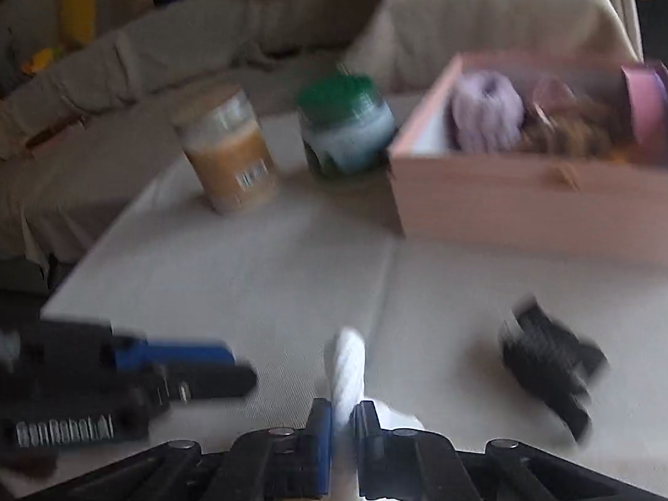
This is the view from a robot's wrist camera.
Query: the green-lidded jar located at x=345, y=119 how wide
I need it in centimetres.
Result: 7.6 cm
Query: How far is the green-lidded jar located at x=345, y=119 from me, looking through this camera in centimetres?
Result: 33.6 cm
